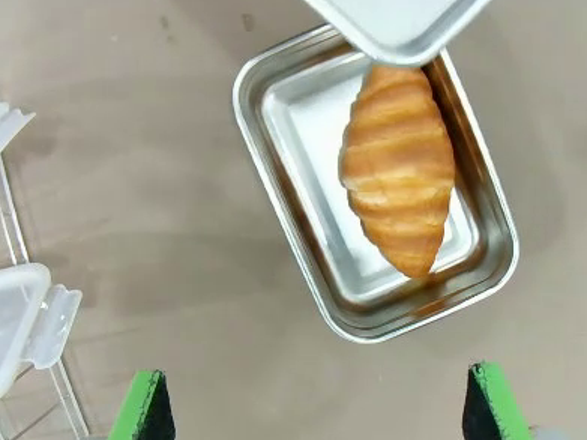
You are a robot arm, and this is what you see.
Need depth of pixel (213, 206) from the camera.

About 370 millimeters.

I'd like the distance from the camera to pixel (218, 71).

About 358 millimeters.

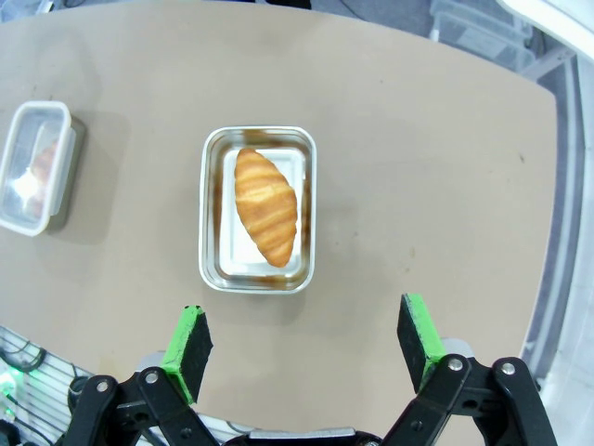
Need depth of pixel (133, 304) from the camera.

About 418 millimeters.

I'd like the distance from the camera to the silvery steel tub at (213, 226).

About 385 millimeters.

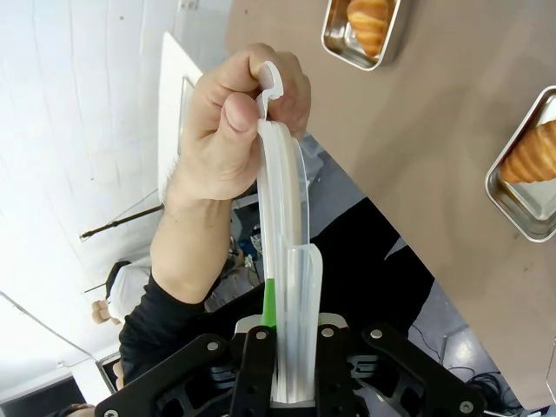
Need depth of pixel (512, 112) from the camera.

About 332 millimeters.

I'd like the distance from the camera to pixel (95, 85).

About 1353 millimeters.

